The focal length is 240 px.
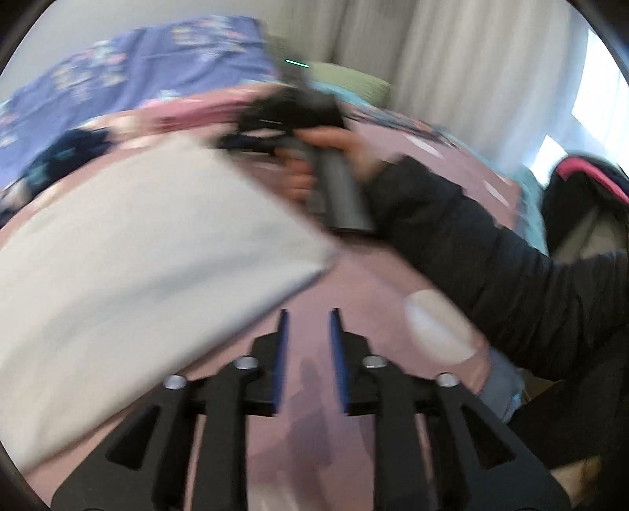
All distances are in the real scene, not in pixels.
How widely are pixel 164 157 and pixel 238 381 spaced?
0.294m

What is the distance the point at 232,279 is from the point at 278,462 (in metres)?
0.122

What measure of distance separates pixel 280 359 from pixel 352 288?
9.9 centimetres

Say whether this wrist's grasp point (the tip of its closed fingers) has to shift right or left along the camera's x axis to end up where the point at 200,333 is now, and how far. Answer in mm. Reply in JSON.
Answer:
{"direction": "left", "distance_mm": 67}

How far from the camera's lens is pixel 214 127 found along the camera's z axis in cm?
33.4

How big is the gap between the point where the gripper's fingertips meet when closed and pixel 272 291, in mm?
40

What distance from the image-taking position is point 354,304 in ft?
0.544

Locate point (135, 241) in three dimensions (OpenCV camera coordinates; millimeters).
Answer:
(-147, -12, 164)

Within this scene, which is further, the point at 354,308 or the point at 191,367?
the point at 354,308

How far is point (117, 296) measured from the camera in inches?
5.16

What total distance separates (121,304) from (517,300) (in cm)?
30.0

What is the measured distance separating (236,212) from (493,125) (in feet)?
3.708

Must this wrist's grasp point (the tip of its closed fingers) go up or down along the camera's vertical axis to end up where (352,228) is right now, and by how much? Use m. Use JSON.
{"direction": "up", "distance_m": 0.057}

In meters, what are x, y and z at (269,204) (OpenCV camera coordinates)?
(-0.038, -0.046, 0.214)

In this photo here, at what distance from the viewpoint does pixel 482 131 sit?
768 millimetres

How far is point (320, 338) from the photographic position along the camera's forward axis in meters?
0.148

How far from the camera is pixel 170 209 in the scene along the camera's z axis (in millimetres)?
193

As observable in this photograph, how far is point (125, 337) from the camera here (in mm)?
117

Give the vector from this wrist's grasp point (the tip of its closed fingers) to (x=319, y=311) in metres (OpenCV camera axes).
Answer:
(0.006, 0.002, 0.030)

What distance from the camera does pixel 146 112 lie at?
0.491m

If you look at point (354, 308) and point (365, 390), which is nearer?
point (365, 390)

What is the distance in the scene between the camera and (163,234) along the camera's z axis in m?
0.174

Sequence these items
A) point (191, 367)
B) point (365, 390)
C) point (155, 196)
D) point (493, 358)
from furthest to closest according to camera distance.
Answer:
1. point (155, 196)
2. point (493, 358)
3. point (191, 367)
4. point (365, 390)

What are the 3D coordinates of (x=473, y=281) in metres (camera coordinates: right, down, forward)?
(0.134, 0.021, 0.169)

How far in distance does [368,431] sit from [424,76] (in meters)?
1.260

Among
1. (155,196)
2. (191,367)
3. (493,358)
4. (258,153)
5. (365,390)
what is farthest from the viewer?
(258,153)
